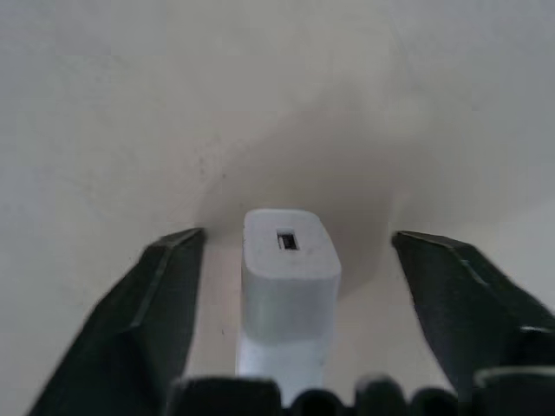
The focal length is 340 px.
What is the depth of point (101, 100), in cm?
9.4
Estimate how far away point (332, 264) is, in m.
0.082
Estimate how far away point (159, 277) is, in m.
0.069
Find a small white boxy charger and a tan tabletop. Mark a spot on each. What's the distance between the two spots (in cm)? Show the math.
Small white boxy charger: at (288, 277), depth ≈ 7.8 cm
Tan tabletop: at (131, 104), depth ≈ 9.5 cm
Gap across the image ≈ 6.2 cm
Depth gap = 9.5 - 7.8 = 1.7 cm
Distance = √(gap across the image² + depth gap²) = √(6.2² + 1.7²) = 6.4 cm
